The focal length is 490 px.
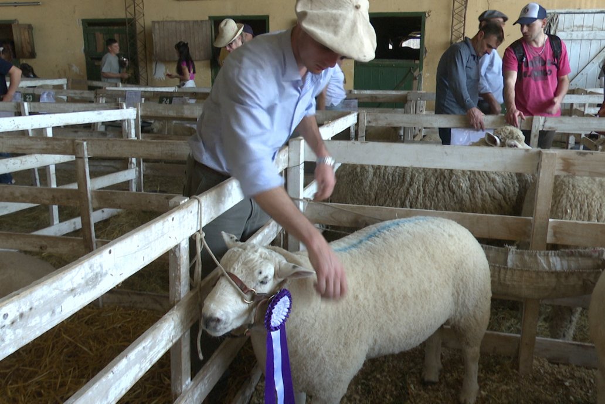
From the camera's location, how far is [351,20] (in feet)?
4.89

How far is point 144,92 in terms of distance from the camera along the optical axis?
784 centimetres

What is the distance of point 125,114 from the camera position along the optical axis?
15.5 ft

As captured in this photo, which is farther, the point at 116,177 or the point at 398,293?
the point at 116,177

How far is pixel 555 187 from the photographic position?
3211 millimetres

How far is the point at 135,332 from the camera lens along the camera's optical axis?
284 cm

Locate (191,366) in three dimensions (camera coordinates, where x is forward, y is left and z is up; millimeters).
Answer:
(2076, 467, -692)

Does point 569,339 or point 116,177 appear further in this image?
point 116,177

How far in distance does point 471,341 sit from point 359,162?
3.54 ft

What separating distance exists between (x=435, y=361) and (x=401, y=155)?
1.11 m

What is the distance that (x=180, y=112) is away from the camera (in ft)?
17.6

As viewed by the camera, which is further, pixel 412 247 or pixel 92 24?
pixel 92 24

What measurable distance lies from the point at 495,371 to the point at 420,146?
1.30 meters

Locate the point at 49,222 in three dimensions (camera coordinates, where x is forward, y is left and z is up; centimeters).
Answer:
(512, 263, -21)

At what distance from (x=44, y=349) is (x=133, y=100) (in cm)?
504

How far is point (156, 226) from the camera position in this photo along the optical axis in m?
1.43

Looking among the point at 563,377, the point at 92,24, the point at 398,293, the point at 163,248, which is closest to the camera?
the point at 163,248

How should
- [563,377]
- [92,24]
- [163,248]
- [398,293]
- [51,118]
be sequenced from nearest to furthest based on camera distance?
[163,248], [398,293], [563,377], [51,118], [92,24]

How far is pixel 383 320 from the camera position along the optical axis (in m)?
2.01

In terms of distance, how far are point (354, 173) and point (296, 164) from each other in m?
1.56

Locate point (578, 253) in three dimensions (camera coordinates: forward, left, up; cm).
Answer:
(244, -137, -25)

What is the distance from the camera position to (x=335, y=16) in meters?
1.48

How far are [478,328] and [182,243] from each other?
1.53 m
